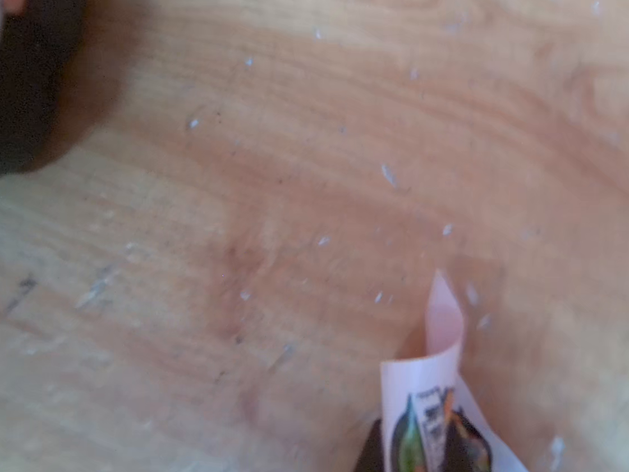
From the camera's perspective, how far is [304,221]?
0.110 m

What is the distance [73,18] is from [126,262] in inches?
2.77

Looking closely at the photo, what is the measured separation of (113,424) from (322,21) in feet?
0.394

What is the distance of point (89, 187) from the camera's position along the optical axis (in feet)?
0.413

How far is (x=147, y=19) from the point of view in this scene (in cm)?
13.2

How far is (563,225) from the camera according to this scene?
92 millimetres

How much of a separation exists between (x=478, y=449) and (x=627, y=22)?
12.6 centimetres

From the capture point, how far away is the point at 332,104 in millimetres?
114

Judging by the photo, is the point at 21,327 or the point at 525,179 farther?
the point at 21,327

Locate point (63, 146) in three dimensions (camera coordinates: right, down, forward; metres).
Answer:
(-0.069, -0.025, 0.130)

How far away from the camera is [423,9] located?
0.112m

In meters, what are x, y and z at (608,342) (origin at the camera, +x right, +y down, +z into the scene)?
(0.078, 0.027, 0.085)

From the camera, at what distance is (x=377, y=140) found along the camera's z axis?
109 mm

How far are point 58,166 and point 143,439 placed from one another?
7.5 centimetres

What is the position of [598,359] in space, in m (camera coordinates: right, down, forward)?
(0.074, 0.031, 0.085)

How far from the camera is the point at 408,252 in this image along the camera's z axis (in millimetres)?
102

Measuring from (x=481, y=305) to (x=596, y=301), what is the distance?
0.104ft

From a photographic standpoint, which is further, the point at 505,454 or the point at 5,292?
the point at 5,292

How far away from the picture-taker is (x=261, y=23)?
12.4 centimetres

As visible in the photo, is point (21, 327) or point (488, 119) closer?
point (488, 119)
